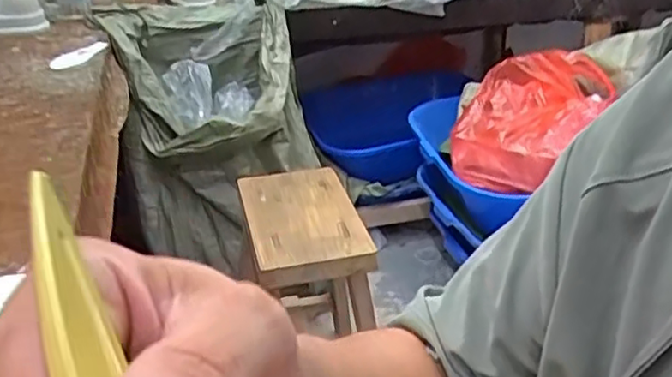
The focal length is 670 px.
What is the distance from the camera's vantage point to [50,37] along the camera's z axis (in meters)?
1.368

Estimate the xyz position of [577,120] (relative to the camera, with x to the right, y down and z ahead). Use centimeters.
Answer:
(48.3, -13.6, 134.1)

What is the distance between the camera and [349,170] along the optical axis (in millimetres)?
1775

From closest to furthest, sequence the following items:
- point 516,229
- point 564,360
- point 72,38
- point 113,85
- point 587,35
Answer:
point 564,360 < point 516,229 < point 113,85 < point 72,38 < point 587,35

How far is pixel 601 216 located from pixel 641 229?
1.7cm

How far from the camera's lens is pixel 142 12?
1.473m

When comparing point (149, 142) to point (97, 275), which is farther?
point (149, 142)

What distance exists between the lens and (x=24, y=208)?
2.459ft

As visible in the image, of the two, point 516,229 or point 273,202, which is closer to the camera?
point 516,229

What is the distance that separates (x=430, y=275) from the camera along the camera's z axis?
180.0cm

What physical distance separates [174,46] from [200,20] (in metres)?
0.085

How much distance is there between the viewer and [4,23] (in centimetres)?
137.7

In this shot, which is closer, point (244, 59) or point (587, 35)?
point (244, 59)

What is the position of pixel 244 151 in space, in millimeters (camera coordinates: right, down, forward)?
(-186, -76, 1365)

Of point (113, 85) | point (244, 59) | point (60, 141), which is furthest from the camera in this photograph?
point (244, 59)

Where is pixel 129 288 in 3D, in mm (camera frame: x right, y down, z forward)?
(-47, 23, 153)

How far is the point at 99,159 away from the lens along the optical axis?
0.954 metres

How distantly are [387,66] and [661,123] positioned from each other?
186.1 cm

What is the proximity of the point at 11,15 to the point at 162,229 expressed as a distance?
21.16 inches

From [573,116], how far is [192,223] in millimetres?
825

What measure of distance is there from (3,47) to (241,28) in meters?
0.473

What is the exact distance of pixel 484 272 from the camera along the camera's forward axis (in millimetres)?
339

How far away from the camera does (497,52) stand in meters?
2.241
